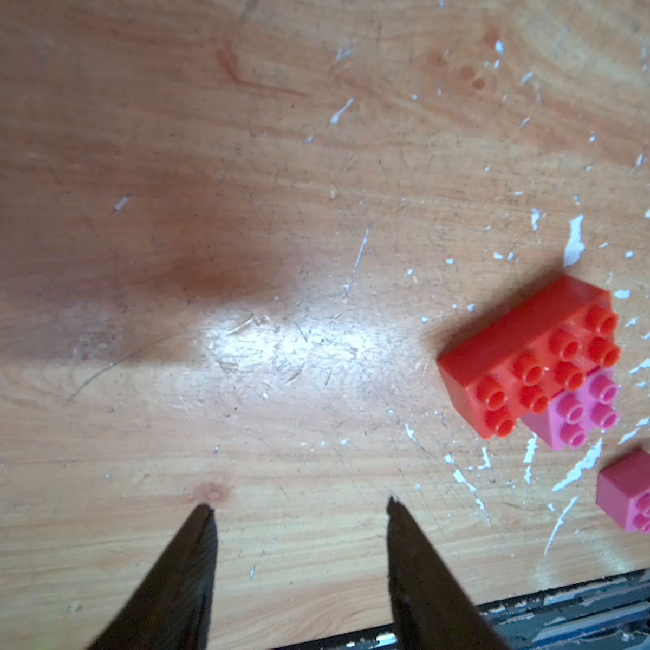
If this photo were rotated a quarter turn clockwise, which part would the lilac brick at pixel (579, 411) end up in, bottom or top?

Bottom

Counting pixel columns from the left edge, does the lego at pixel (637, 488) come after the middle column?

Yes

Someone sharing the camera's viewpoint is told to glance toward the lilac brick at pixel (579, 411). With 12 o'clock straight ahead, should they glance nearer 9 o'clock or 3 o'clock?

3 o'clock

